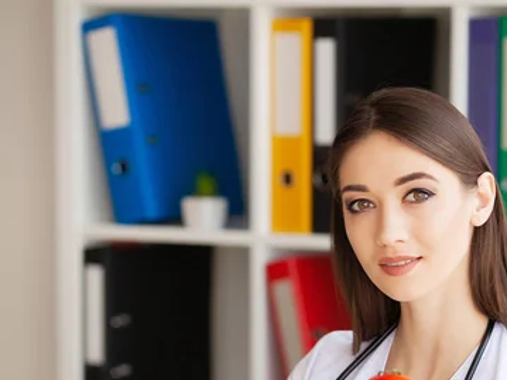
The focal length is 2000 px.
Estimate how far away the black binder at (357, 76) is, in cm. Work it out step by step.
Endpoints: (331, 17), (328, 232)
Real span ≈ 29.7 cm
Apparent span = √((331 − 328)² + (232 − 17)²) = 215 px
Depth = focal length × real span / apparent span = 2000 × 29.7 / 215 = 276.3 cm
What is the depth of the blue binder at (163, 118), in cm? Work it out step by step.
Endpoints: (140, 14), (173, 222)
Real span ≈ 31.0 cm
Apparent span = √((173 − 140)² + (222 − 14)²) = 211 px
Depth = focal length × real span / apparent span = 2000 × 31.0 / 211 = 293.8 cm
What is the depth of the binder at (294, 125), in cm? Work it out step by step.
Endpoints: (291, 17), (291, 233)
Real span ≈ 30.3 cm
Apparent span = 233 − 17 = 216 px
Depth = focal length × real span / apparent span = 2000 × 30.3 / 216 = 280.6 cm
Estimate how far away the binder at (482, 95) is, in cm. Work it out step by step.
Endpoints: (495, 16), (493, 172)
Real span ≈ 20.8 cm
Apparent span = √((495 − 493)² + (172 − 16)²) = 156 px
Depth = focal length × real span / apparent span = 2000 × 20.8 / 156 = 266.7 cm
